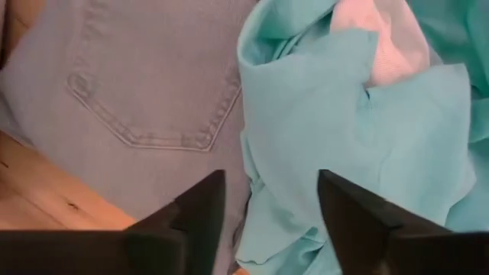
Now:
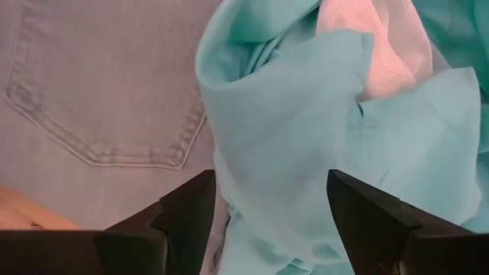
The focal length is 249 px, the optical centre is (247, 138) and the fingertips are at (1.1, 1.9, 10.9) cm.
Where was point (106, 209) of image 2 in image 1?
[139, 188]
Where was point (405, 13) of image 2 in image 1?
[405, 17]
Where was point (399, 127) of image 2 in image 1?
[400, 111]
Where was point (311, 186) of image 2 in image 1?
[322, 164]
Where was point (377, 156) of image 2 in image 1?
[381, 135]
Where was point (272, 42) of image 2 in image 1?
[293, 39]
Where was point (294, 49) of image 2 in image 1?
[312, 44]
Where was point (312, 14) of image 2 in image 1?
[326, 17]
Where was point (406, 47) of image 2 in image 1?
[406, 45]
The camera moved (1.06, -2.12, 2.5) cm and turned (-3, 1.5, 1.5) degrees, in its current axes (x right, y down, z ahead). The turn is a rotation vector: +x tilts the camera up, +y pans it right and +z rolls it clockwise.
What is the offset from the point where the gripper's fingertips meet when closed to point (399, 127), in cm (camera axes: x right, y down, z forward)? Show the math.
In image 1: (400, 111)
Lens distortion: small
With the camera's turn undone = (400, 111) rotated by (3, -1.5, -1.5) degrees = (391, 94)
Parallax in y = 94 - 127 = -33 px
Pixels from centre = 94 - 138 = -44 px
Depth = (focal length * move down - pixels from centre * move ahead) / parallax = (249 * (-2.12) - (-44) * 2.5) / (-33) = (-527.88 - (-110)) / (-33) = -417.88 / (-33) = 12.7 cm
Right of the camera = (x - centre x) * depth / focal length = (399 - 247) * 12.7 / 249 = 7.8 cm
Down from the camera = (y - centre y) * depth / focal length = (127 - 138) * 12.7 / 249 = -0.6 cm
From the fingertips = (right, down, depth) - fingertips = (7.8, -0.6, 12.7) - (1.1, 1.9, 10.9) = (6.7, -2.5, 1.8) cm
Would closing now pinch that exact spot? no
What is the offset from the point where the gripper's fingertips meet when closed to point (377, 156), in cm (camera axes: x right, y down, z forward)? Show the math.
In image 1: (381, 135)
Lens distortion: small
With the camera's turn undone = (381, 135) rotated by (3, -1.5, -1.5) degrees = (373, 119)
Parallax in y = 119 - 156 = -37 px
Pixels from centre = 119 - 138 = -19 px
Depth = (focal length * move down - pixels from centre * move ahead) / parallax = (249 * (-2.12) - (-19) * 2.5) / (-37) = (-527.88 - (-47.5)) / (-37) = -480.38 / (-37) = 13.0 cm
Right of the camera = (x - centre x) * depth / focal length = (377 - 247) * 13.0 / 249 = 6.8 cm
Down from the camera = (y - centre y) * depth / focal length = (156 - 138) * 13.0 / 249 = 0.9 cm
From the fingertips = (right, down, depth) - fingertips = (6.8, 0.9, 13.0) - (1.1, 1.9, 10.9) = (5.7, -1.0, 2.1) cm
Would closing now pinch that exact spot? no
